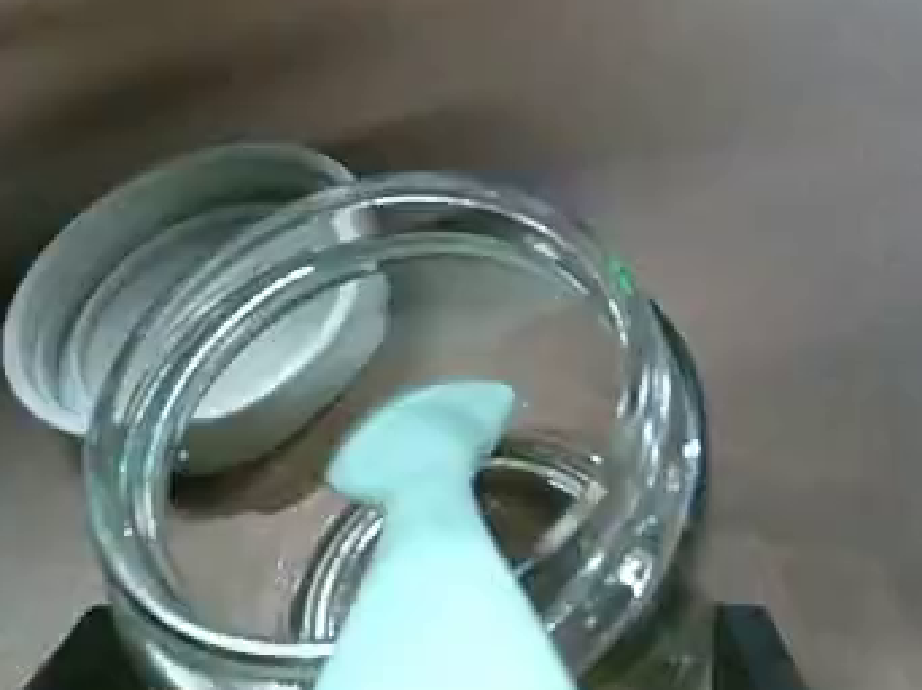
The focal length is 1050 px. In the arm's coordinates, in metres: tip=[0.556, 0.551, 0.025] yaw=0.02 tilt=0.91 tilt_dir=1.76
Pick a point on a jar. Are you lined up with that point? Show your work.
Jar: at (235, 567)
Going straight down, the gripper lands at: (436, 626)
Gap right in the picture ≈ -0.046 m
Gap up in the picture ≈ 0.027 m
Picture right, in the arm's axes = (cos(yaw), sin(yaw)) = (cos(0.02), sin(0.02)) = (1.000, 0.020)
Picture up, in the arm's axes = (-sin(yaw), cos(yaw)) = (-0.020, 1.000)
Move = gap right × picture right + gap up × picture up = -0.046 × (1.000, 0.020) + 0.027 × (-0.020, 1.000) = (-0.047, 0.026) m
Goal = tip + move = (0.556, 0.551) + (-0.047, 0.026) = (0.509, 0.577) m
Length of the move = √((-0.047)² + 0.026²) = 0.054 m
Lined up (within 0.02 m)? 0.054 ≥ 0.02, so no
